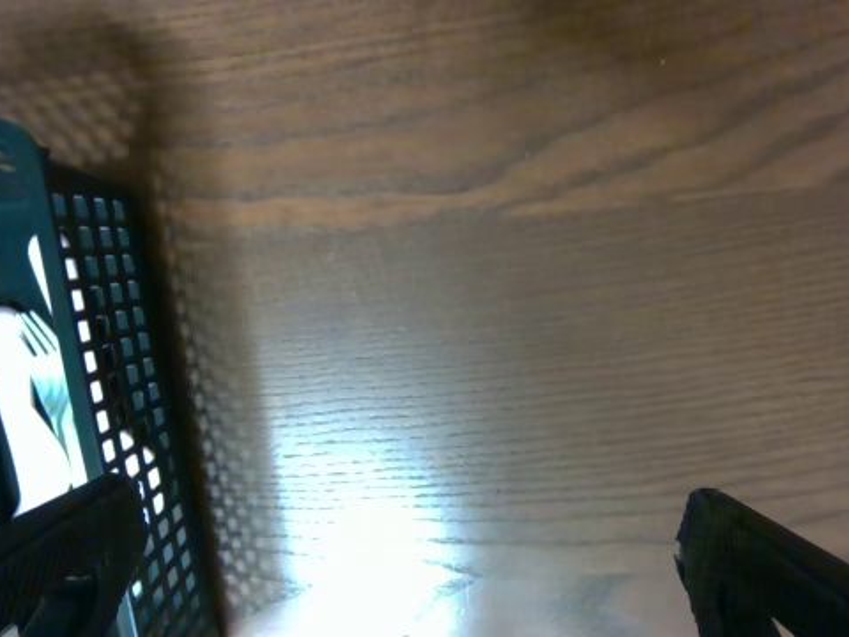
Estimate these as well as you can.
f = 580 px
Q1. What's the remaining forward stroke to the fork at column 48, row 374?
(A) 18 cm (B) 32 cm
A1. (A) 18 cm

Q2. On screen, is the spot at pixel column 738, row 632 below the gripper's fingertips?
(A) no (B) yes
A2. (B) yes

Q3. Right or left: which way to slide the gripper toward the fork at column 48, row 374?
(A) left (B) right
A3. (A) left

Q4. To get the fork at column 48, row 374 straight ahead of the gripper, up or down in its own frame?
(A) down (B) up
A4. (A) down

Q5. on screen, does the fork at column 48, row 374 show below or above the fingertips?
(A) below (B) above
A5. (B) above

